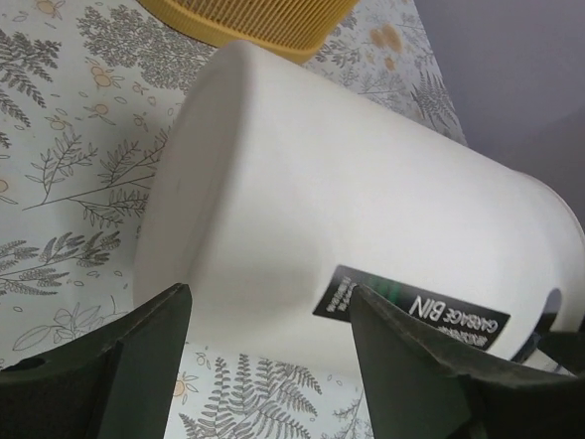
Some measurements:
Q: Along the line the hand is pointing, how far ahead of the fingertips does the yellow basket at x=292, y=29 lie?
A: 30.8 centimeters
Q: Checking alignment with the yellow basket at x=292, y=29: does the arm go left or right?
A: right
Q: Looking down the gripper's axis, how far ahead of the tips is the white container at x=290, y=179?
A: 3.1 centimeters
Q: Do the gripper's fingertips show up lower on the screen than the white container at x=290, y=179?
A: yes
